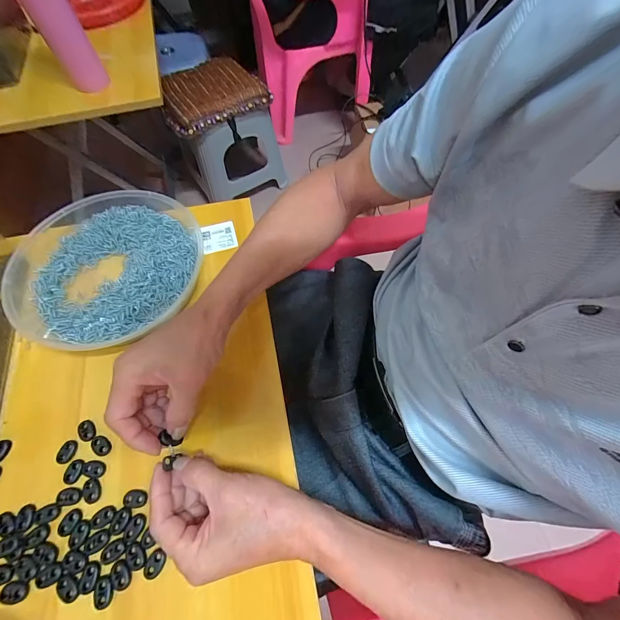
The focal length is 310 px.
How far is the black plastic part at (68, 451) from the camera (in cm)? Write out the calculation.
Opposite edges: (76, 441), (58, 464)
Real size ≈ 2.9 cm
Size in the image = √((76 − 58)² + (464 − 441)²) = 29 px
Distance from the camera = focal length × real size ÷ size in the image = 310 × 2.9 ÷ 29 = 31.0 cm
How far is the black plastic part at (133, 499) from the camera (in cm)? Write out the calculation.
Opposite edges: (123, 499), (147, 499)
Real size ≈ 2.4 cm
Size in the image = 147 − 123 = 24 px
Distance from the camera = focal length × real size ÷ size in the image = 310 × 2.4 ÷ 24 = 31.0 cm
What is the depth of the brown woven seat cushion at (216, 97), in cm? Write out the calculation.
Opposite edges: (167, 122), (265, 84)
Real size ≈ 30.7 cm
Size in the image = √((265 − 167)² + (122 − 84)²) = 105 px
Distance from the camera = focal length × real size ÷ size in the image = 310 × 30.7 ÷ 105 = 90.6 cm
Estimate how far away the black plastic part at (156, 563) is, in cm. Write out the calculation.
Opposite edges: (161, 550), (147, 579)
Real size ≈ 2.9 cm
Size in the image = √((161 − 147)² + (579 − 550)²) = 32 px
Distance from the camera = focal length × real size ÷ size in the image = 310 × 2.9 ÷ 32 = 28.1 cm
